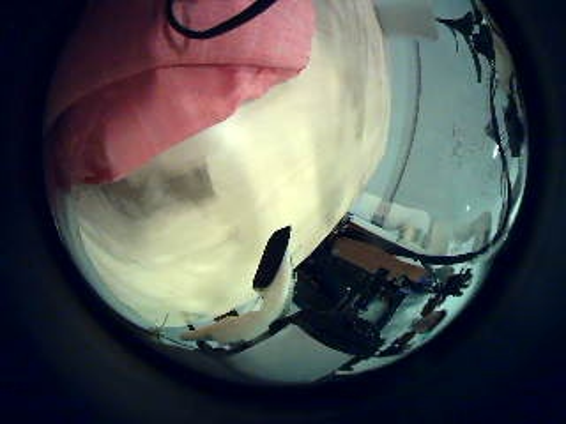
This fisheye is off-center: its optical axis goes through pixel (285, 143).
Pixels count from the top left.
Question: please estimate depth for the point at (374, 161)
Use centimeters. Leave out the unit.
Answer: 43.7

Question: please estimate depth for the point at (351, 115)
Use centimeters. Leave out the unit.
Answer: 20.3

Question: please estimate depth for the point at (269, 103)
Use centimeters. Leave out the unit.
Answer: 10.0

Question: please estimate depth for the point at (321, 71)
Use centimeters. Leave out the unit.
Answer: 13.1

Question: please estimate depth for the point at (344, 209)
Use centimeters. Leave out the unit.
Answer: 31.8

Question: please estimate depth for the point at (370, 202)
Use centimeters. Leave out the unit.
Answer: 37.5

